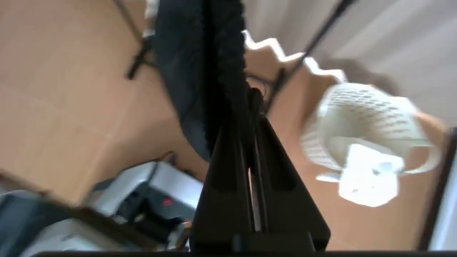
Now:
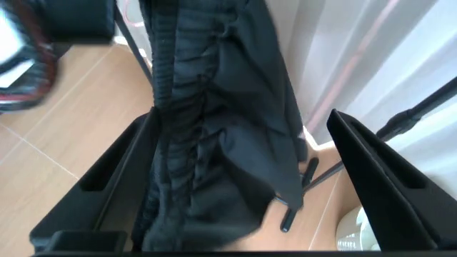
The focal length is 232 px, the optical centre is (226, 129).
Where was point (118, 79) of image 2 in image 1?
out of view
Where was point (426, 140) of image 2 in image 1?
[379, 37]
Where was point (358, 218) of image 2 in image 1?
[318, 111]
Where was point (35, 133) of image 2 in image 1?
out of view
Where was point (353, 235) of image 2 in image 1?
[314, 127]
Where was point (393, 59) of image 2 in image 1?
out of view
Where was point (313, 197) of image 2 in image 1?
[281, 105]
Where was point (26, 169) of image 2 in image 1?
out of view
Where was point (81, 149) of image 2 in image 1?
[43, 80]
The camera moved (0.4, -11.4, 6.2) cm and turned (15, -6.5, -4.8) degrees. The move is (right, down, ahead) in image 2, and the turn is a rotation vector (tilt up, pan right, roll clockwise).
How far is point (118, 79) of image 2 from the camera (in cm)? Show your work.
Match in image 1: out of view, so can't triangulate
Estimated depth ≈ 153.3 cm
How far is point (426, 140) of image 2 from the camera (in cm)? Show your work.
Match in image 1: (379, 37)
Lens distortion: small
With the camera's turn undone = (379, 37) rotated by (-15, 6.5, 4.8) degrees = (414, 111)
Disparity in y = 111 - 140 = -29 px
Pixels from centre = 111 - 129 = -18 px
Depth = (focal length × move down - pixels from centre × move ahead) / disparity = (232 × (-11.4) - (-18) × 6.2) / (-29) = (-2644.8 - (-111.6)) / (-29) = -2533.2 / (-29) = 87.4 cm
